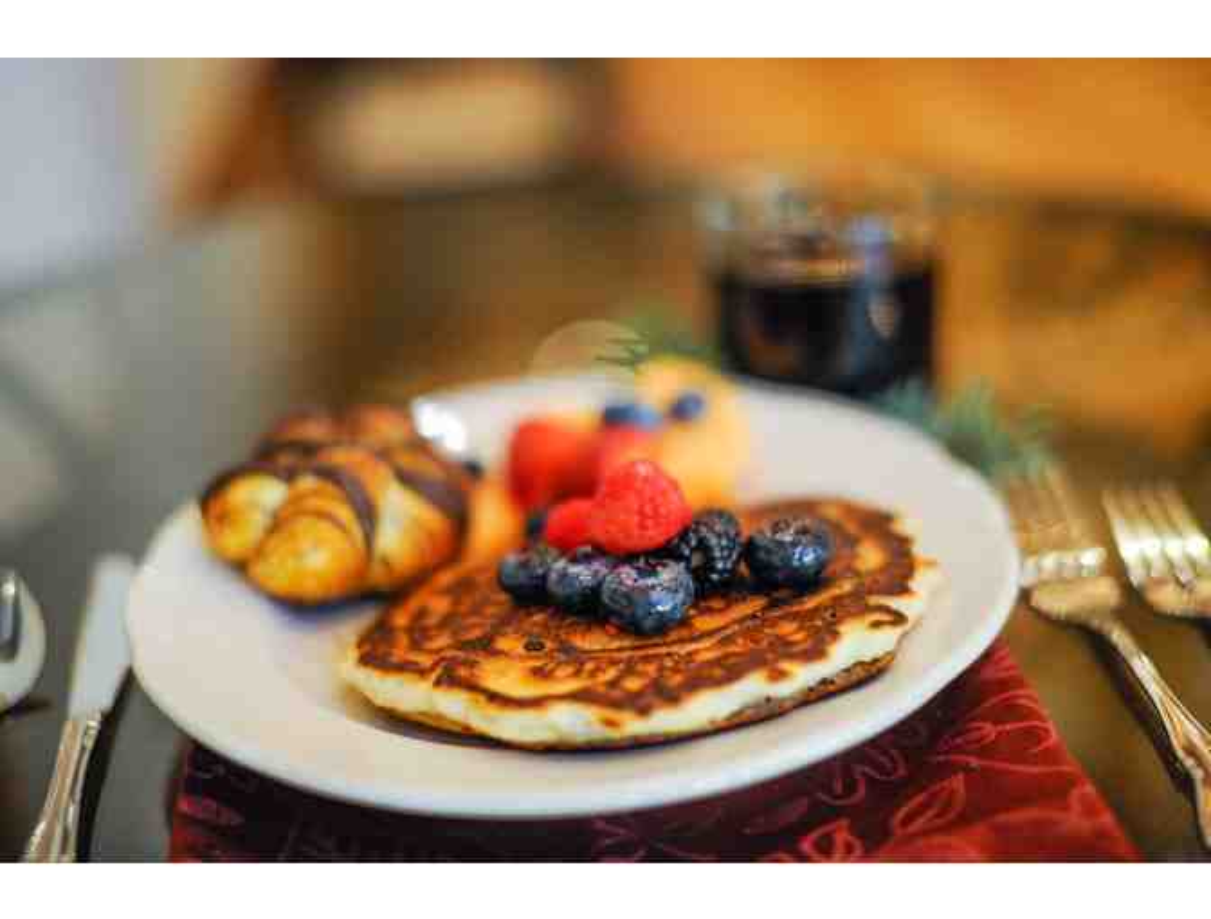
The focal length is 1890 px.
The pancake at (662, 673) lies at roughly 0.443 metres from the camera.
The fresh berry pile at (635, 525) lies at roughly 0.482 metres from the camera.
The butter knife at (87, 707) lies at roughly 0.478 metres from the camera.
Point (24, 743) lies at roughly 0.471 metres from the camera.
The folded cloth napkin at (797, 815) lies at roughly 0.429 metres from the camera.
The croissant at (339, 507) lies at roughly 0.530 metres from the camera.
